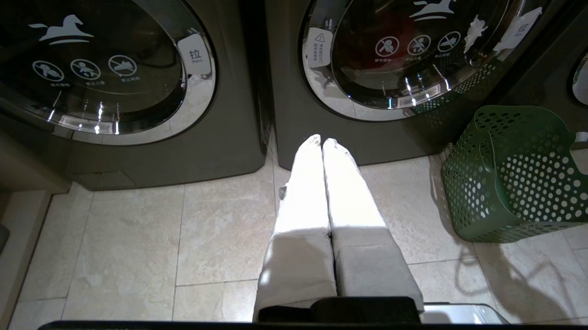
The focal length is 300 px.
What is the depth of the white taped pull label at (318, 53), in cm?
68.7
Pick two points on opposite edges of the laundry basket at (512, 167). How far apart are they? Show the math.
True size ≈ 39.8 cm
Edge pixels: (499, 105), (528, 237)
Apparent size = √((528 − 499)² + (237 − 105)²) = 135 px
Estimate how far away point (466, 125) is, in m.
1.028
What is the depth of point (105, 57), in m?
0.629
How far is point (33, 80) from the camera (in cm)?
66.3
